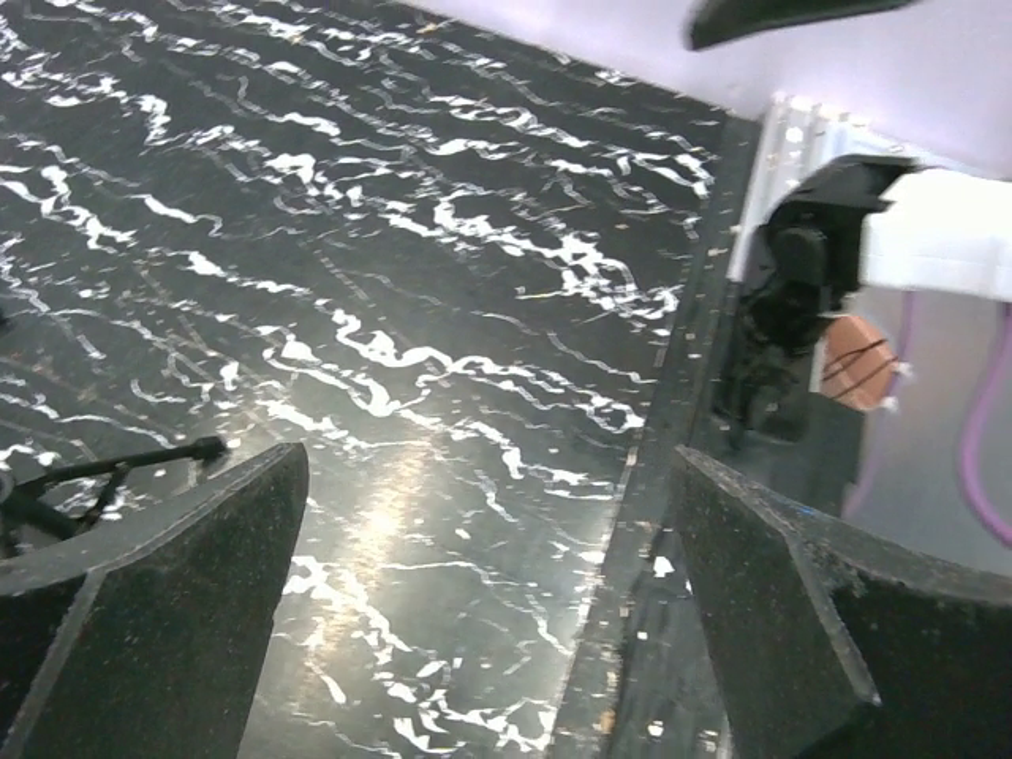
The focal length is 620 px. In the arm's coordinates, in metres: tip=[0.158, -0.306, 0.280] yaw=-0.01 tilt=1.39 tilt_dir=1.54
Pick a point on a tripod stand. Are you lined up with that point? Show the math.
Tripod stand: pixel (26, 509)
Where the gripper would land if lowered straight down: (444, 624)
Gap right in the image ≈ -0.215 m
Gap up in the image ≈ 0.039 m
Image right, in the arm's axes = (cos(yaw), sin(yaw)) = (cos(-0.01), sin(-0.01)) = (1.000, -0.010)
Image up, in the arm's axes = (-sin(yaw), cos(yaw)) = (0.010, 1.000)
Move = gap right × image right + gap up × image up = -0.215 × (1.000, -0.010) + 0.039 × (0.010, 1.000) = (-0.215, 0.041) m
Goal = tip + move = (0.158, -0.306) + (-0.215, 0.041) = (-0.057, -0.265) m
Length of the move = √((-0.215)² + 0.041²) = 0.219 m
Lined up (within 0.02 m)? 0.219 ≥ 0.02, so no
